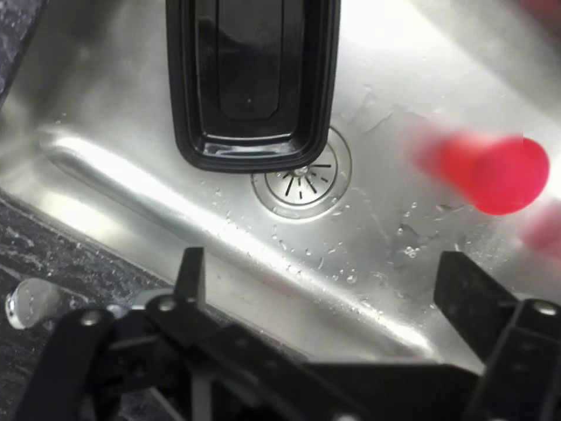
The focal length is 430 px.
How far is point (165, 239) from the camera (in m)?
0.429
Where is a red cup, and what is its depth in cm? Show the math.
Pixel: (494, 168)
Edge pixels: (482, 212), (488, 136)
Span in pixels = sqrt((488 - 482)**2 + (212 - 136)**2) = 76 px
True span ~ 7.5 cm
Depth = focal length * true span / span in pixels = 430 * 7.5 / 76 = 42.4 cm
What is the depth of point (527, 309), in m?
0.117
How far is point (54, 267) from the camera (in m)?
0.357
